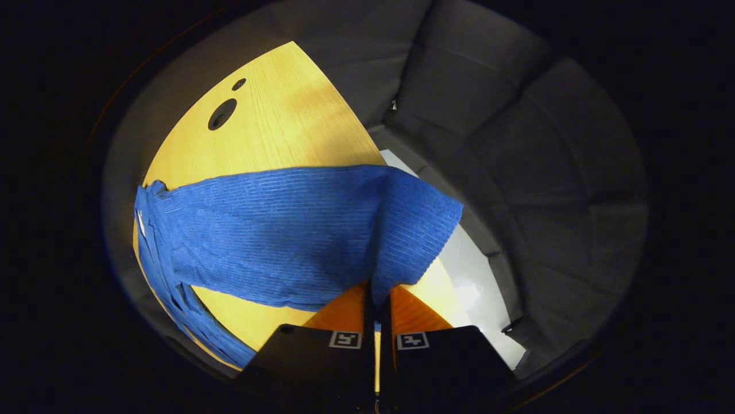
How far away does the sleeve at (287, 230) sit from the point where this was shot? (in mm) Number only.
141

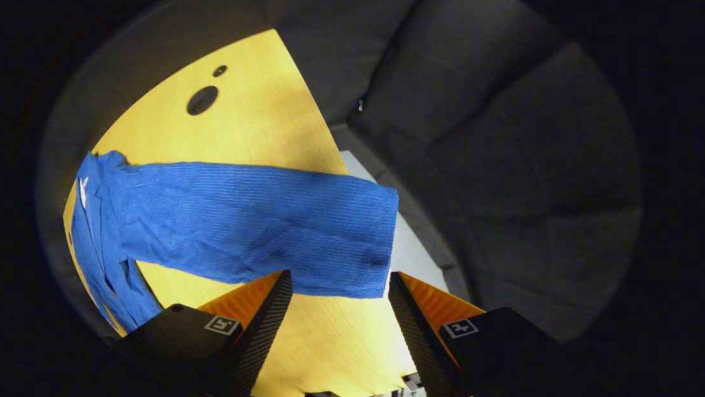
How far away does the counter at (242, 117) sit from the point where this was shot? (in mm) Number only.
200

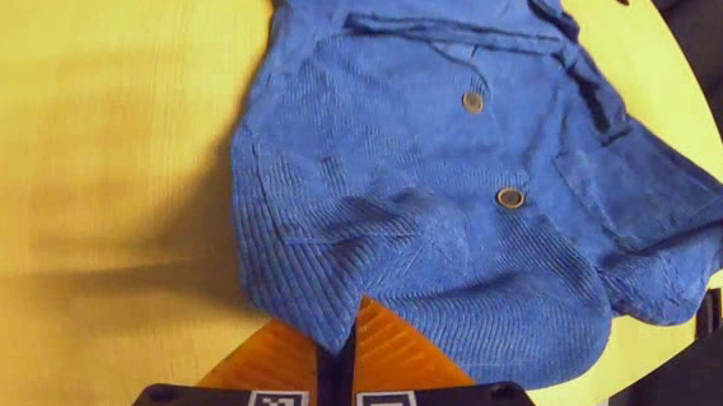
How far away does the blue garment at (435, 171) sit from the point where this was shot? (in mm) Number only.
315

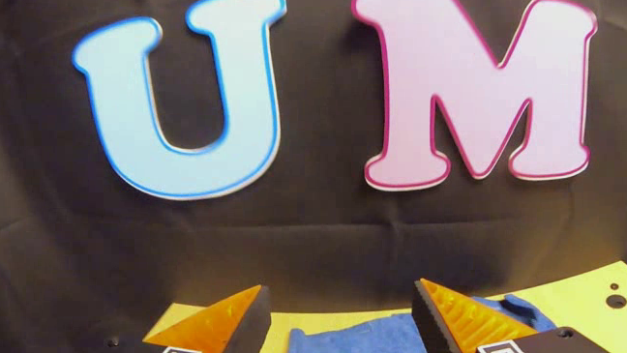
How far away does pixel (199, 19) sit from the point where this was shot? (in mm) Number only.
351

